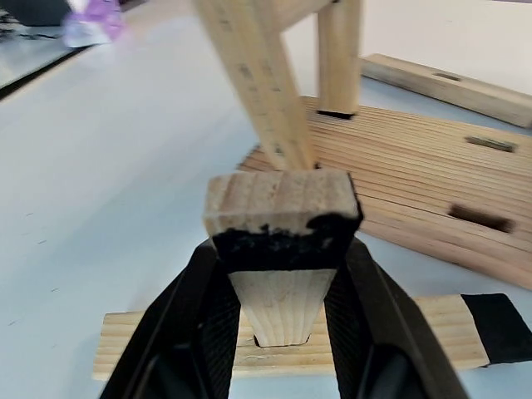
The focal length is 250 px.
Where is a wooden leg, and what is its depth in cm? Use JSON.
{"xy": [243, 28], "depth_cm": 11.9}
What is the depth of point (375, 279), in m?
0.064
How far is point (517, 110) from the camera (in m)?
0.239
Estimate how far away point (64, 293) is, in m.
0.178
